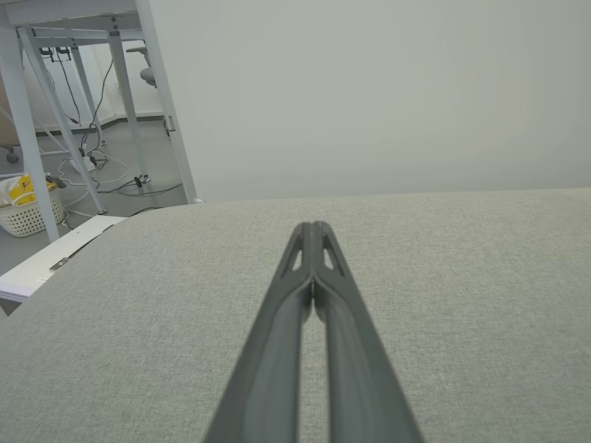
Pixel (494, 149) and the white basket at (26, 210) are 1.648 m apart.
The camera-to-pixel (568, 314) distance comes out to 0.247 m.
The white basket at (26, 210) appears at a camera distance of 1.210 m.
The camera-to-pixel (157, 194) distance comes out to 1.528 m.
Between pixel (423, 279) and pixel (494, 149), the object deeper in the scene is pixel (494, 149).
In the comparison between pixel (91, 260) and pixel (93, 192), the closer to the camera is pixel (91, 260).
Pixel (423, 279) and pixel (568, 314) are 0.120 m apart.
